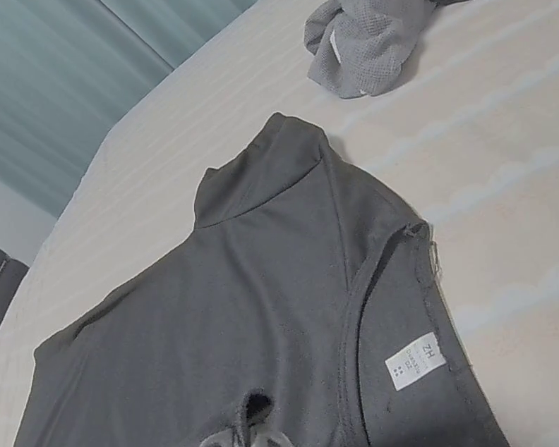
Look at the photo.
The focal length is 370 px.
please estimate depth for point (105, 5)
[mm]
The depth of point (105, 5) is 1410 millimeters.
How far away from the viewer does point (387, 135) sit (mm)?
The camera sees point (387, 135) at a depth of 316 millimeters.
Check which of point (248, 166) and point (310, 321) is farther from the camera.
Comparing point (310, 321) and point (248, 166), the more distant object is point (248, 166).
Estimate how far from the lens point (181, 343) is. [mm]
In this image, the depth of point (181, 343) is roughly 320 millimeters.
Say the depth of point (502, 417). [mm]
The distance between the camera and point (502, 417) comes out to 146 millimeters.
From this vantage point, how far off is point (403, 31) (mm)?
Point (403, 31) has a depth from the camera of 342 millimeters.
